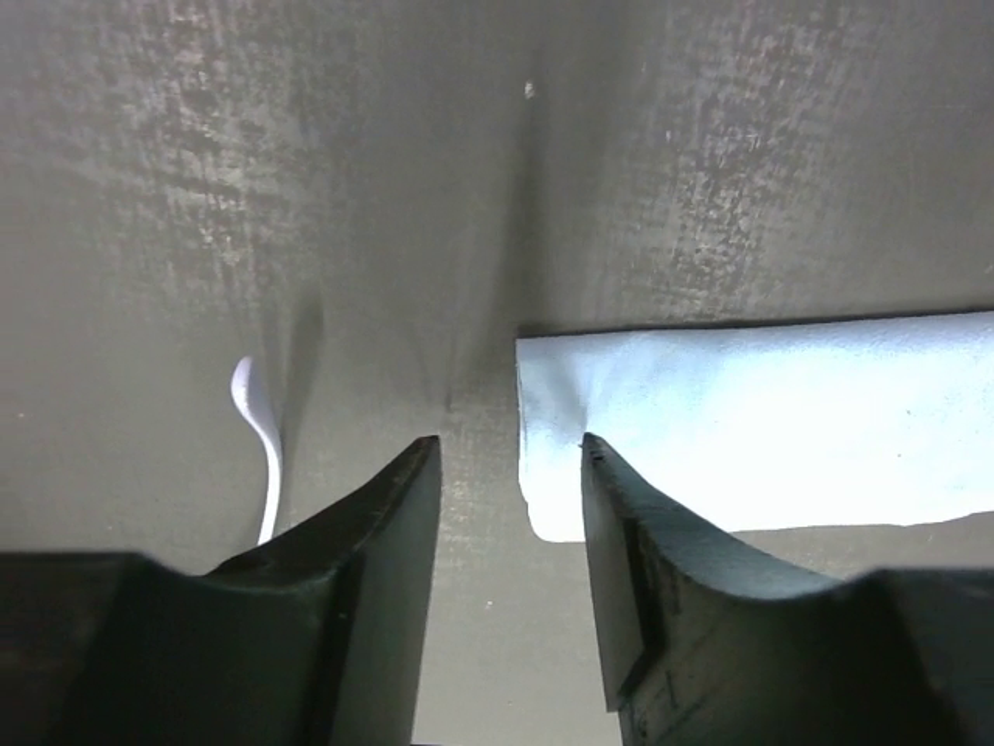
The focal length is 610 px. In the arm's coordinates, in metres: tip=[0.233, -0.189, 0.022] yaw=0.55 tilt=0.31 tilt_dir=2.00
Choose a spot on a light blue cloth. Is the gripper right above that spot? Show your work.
Light blue cloth: at (746, 420)
Where the gripper would land: (507, 423)
Error right in the image ~ 0.062 m
Error up in the image ~ 0.001 m
Image right, in the arm's axes = (cos(yaw), sin(yaw)) = (cos(0.55), sin(0.55)) = (0.853, 0.523)
Image up, in the arm's axes = (-sin(yaw), cos(yaw)) = (-0.523, 0.853)
Move = error right * image right + error up * image up = 0.062 * (0.853, 0.523) + 0.001 * (-0.523, 0.853) = (0.052, 0.033) m
Goal = tip + move = (0.233, -0.189) + (0.052, 0.033) = (0.285, -0.156) m
Length of the move = sqrt(0.052**2 + 0.033**2) = 0.062 m
Lined up (within 0.02 m)? 0.062 >= 0.02, so no
